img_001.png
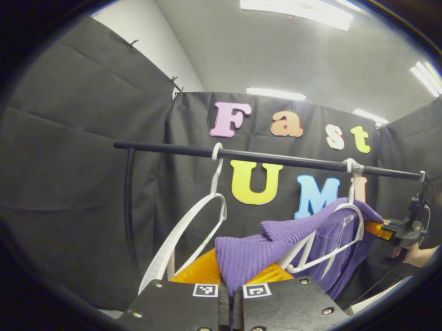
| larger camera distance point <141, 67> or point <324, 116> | point <324, 116> |
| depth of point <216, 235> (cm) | 78.8 |
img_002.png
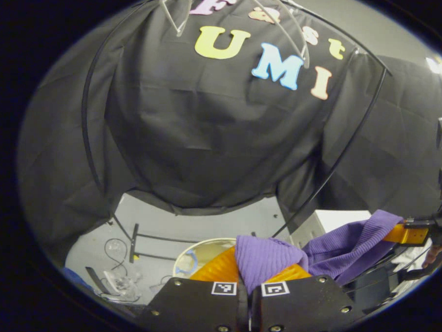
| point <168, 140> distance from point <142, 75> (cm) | 46.7 |
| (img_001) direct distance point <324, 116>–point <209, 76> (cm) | 202.5 |
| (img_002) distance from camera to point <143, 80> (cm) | 64.8 |
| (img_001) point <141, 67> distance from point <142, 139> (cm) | 58.7 |
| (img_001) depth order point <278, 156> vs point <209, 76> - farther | point <209, 76> |
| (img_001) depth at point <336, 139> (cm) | 92.6 |
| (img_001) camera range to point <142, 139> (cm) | 86.2 |
